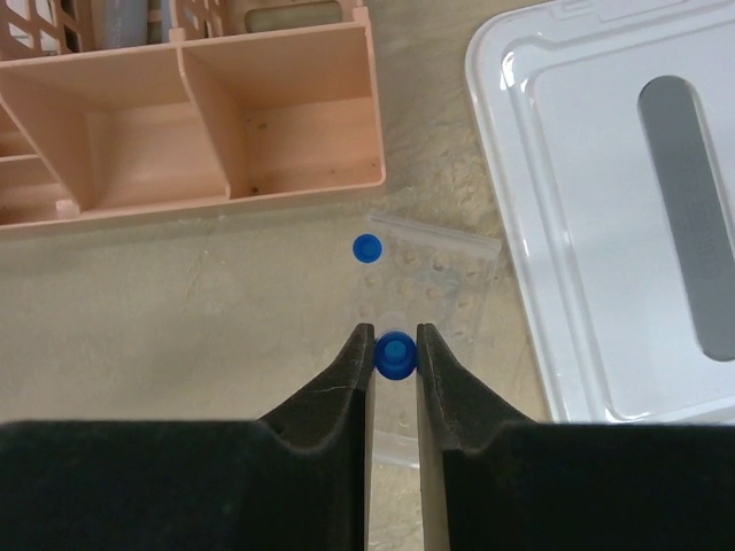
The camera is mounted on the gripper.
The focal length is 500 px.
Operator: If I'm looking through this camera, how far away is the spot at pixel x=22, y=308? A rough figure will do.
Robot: About 32 cm.
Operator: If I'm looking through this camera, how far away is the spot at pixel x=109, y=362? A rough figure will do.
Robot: About 31 cm.
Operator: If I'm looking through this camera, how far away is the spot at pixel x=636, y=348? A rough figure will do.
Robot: About 28 cm.
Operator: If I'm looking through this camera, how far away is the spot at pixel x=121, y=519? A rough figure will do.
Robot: About 3 cm.
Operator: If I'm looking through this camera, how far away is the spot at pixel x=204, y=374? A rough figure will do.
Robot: About 31 cm.
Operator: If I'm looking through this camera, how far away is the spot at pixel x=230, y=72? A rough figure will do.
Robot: About 25 cm.
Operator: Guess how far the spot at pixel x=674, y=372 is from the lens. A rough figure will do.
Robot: About 28 cm.
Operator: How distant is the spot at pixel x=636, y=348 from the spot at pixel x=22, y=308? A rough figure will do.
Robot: About 37 cm.
